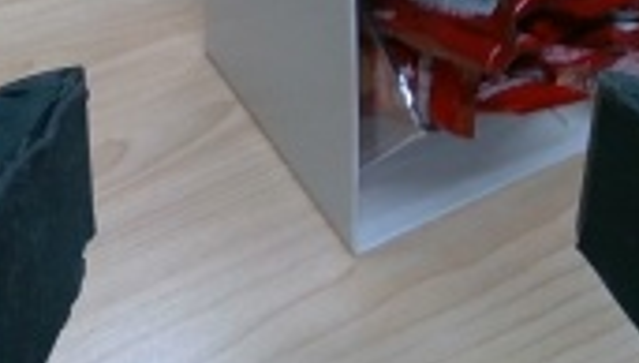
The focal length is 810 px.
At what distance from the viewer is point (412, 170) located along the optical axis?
331 millimetres

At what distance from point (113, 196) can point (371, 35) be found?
0.12 meters

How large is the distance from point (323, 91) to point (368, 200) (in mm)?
58

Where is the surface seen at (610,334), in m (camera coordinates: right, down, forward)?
(0.099, 0.052, 0.296)

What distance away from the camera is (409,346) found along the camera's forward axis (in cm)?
28.4

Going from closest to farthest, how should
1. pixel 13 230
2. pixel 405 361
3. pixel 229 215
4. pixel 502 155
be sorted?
pixel 13 230, pixel 405 361, pixel 229 215, pixel 502 155

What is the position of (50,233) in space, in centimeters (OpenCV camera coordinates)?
(-2.9, 0.6, 8.6)

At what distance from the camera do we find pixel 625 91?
0.10 metres

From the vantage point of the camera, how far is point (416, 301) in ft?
0.97

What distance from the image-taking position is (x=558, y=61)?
239mm

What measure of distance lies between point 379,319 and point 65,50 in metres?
0.18

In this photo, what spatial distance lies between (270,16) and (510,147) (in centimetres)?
12.0

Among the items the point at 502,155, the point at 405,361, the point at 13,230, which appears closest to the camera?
the point at 13,230

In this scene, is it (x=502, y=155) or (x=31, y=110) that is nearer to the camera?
(x=31, y=110)

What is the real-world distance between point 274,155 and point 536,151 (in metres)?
0.11

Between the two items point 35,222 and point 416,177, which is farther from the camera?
point 416,177

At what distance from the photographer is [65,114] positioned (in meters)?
0.09

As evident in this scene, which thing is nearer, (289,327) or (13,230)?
(13,230)

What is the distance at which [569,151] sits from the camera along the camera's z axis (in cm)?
34.9

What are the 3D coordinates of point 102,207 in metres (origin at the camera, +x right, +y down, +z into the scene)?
(-0.082, 0.010, 0.305)

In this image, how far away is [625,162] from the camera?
0.313 feet

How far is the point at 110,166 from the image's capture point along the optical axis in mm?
317

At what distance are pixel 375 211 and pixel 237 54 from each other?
0.09m
